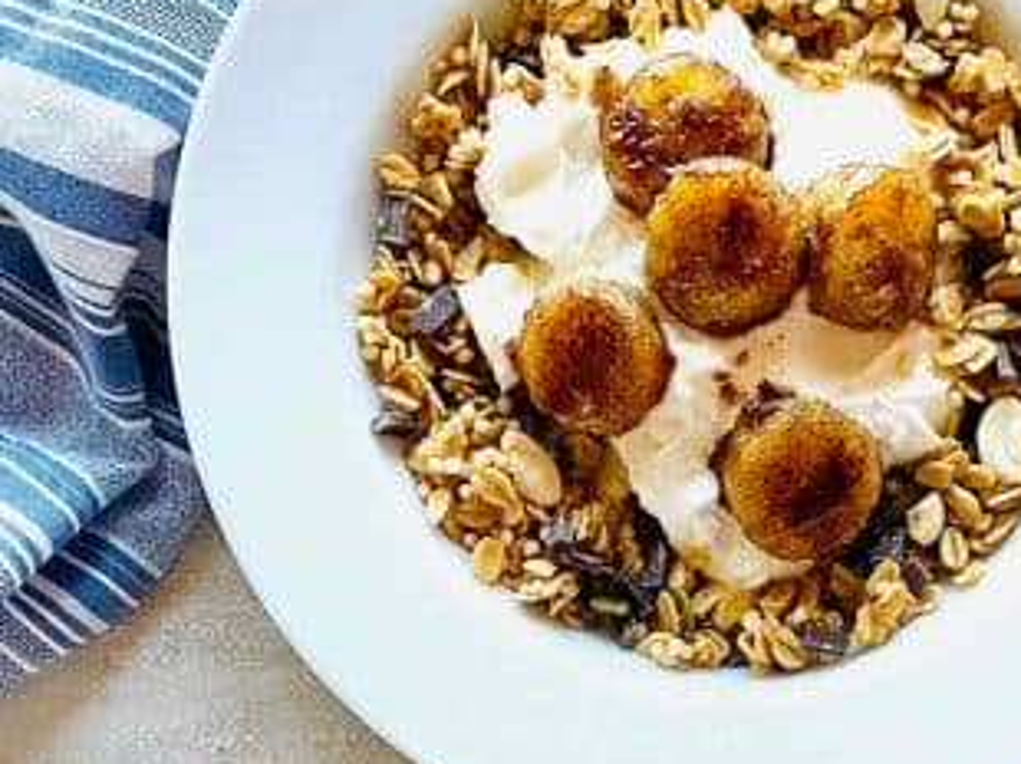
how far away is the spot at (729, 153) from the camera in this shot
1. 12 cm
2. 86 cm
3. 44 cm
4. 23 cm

2. 86 cm

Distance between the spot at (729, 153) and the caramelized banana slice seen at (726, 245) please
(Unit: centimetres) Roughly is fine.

2 cm.

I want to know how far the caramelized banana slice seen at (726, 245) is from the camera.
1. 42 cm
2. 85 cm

2. 85 cm

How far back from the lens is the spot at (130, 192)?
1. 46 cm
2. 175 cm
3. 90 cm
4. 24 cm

3. 90 cm

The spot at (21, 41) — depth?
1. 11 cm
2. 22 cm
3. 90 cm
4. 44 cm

3. 90 cm

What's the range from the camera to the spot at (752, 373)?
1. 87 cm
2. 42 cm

1. 87 cm

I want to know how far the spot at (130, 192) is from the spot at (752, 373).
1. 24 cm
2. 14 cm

2. 14 cm

